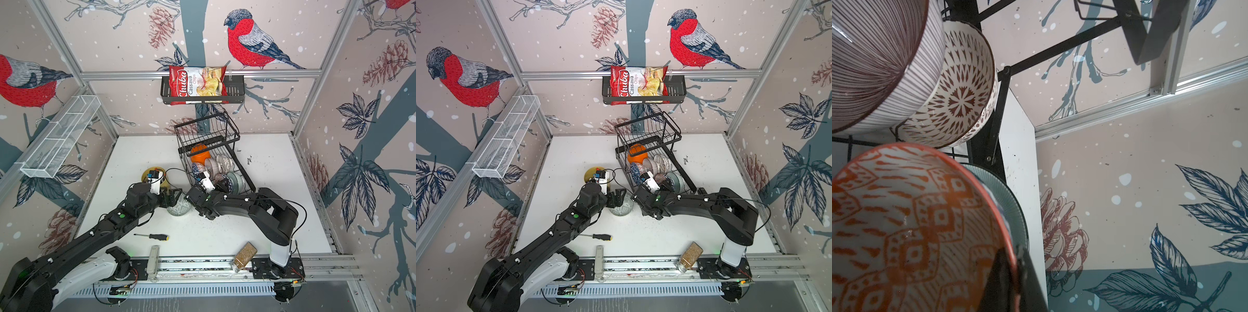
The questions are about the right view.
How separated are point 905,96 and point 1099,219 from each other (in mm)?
560

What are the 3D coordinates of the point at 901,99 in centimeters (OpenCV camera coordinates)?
(-7.1, -2.7, 9.1)

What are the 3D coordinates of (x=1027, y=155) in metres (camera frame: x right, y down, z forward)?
(-0.039, -0.003, 0.559)

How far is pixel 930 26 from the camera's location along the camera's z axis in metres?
0.090

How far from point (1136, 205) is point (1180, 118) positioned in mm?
267

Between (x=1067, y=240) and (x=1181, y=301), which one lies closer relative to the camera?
(x=1181, y=301)

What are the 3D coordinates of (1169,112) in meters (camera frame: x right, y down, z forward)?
(0.369, -0.120, 0.625)

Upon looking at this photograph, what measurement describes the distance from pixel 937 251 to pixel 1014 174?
0.315 metres

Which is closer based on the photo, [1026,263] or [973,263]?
[1026,263]

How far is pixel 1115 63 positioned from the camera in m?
0.571

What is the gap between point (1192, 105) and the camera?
61.2 centimetres

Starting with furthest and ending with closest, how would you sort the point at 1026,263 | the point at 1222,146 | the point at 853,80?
the point at 1222,146 → the point at 853,80 → the point at 1026,263

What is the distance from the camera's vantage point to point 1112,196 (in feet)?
1.913

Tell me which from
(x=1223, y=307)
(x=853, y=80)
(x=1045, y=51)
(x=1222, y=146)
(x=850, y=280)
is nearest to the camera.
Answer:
(x=850, y=280)

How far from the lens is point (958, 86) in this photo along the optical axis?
0.668 feet

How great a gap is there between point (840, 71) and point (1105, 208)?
586mm

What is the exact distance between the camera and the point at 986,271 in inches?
4.68

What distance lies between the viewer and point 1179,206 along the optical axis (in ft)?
1.714

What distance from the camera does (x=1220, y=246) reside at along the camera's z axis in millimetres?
471

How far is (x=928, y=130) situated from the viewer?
0.617 feet

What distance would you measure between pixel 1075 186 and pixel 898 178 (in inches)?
22.18

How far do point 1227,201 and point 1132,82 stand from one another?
1.150 ft

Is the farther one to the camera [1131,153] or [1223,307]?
[1131,153]
